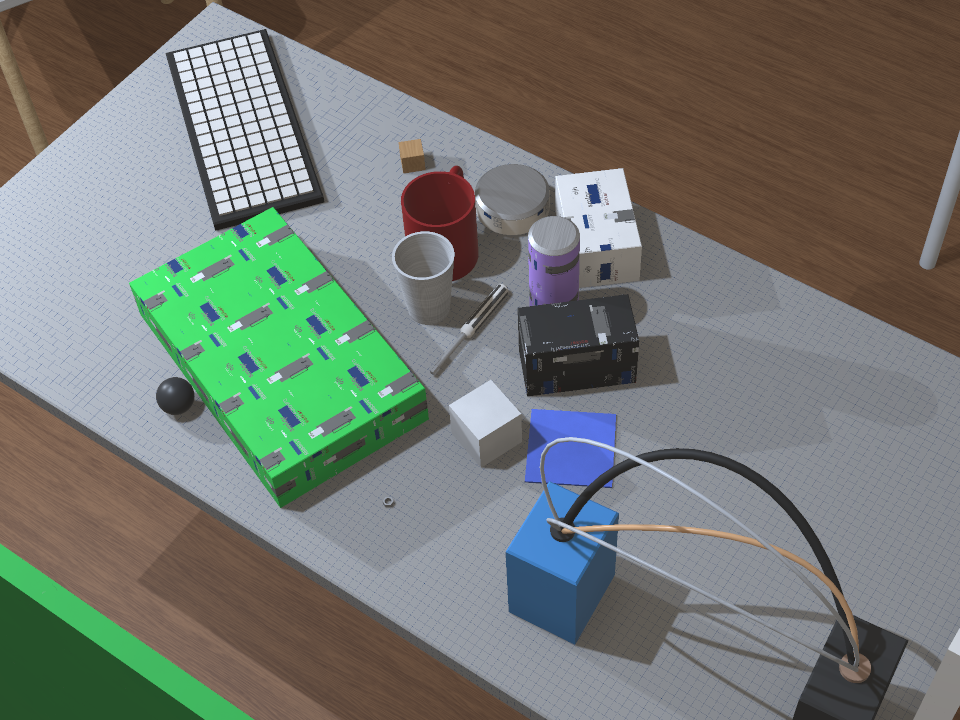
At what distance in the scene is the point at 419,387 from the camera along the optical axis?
1.538 meters

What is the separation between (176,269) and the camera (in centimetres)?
164.1

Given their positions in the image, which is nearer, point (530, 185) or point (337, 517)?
point (337, 517)

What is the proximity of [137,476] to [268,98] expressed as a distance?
34.72 inches

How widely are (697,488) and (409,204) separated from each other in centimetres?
44.6

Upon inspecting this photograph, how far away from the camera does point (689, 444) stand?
1.555 metres

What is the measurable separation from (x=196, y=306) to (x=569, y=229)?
15.89 inches

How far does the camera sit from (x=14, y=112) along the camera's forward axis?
300.5 cm

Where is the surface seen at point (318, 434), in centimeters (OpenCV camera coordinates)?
(-16.1, 7.4, 151.0)

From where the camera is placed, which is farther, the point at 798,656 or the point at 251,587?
the point at 251,587

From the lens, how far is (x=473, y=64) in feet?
9.948

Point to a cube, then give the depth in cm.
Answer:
(485,423), 151.7 cm

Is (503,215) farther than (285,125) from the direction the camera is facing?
No

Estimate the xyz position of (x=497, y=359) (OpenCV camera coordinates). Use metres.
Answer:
(0.019, -0.001, 1.627)

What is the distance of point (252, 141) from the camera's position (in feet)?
5.925

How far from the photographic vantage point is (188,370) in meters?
1.587

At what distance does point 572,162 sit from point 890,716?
165.6 cm

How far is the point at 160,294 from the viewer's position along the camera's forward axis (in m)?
1.622
